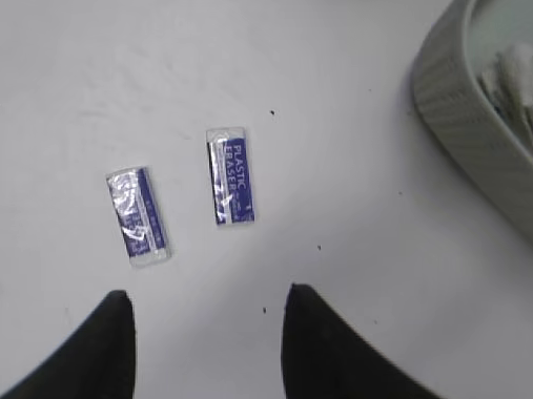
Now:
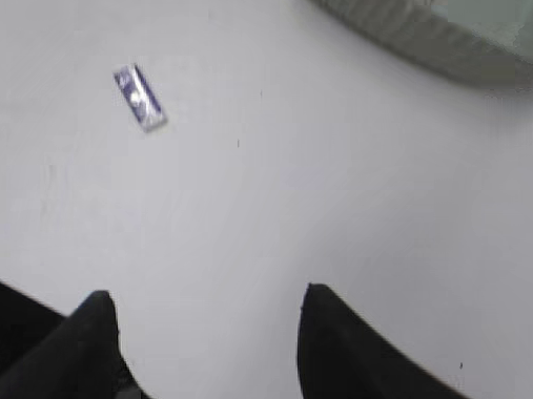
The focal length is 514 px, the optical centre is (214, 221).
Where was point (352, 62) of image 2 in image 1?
[452, 235]
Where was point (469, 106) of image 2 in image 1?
out of view
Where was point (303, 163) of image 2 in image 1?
hidden
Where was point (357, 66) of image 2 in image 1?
[458, 243]
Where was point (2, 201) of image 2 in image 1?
out of view
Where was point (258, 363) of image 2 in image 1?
out of view
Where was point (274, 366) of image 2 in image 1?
out of view
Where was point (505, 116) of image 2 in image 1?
out of view
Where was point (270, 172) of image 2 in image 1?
hidden
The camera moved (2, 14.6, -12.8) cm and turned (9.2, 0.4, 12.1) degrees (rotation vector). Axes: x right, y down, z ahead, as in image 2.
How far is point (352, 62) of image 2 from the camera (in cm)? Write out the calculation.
In image 1: (452, 235)
Lens distortion: small
Without the rotation = (452, 235) rotated by (-9.2, -0.4, -12.1) degrees = (456, 267)
Disparity in y = 267 - 62 = 205 px
Pixels from centre = 267 - 221 = 46 px
Depth = (focal length * move down - pixels from centre * move ahead) / disparity = (514 * 14.6 - 46 * (-12.8)) / 205 = (7504.4 - (-588.8)) / 205 = 8093.2 / 205 = 39.5 cm
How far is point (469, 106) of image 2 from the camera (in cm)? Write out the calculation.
In image 1: out of view, so can't triangulate
Depth ≈ 39.7 cm
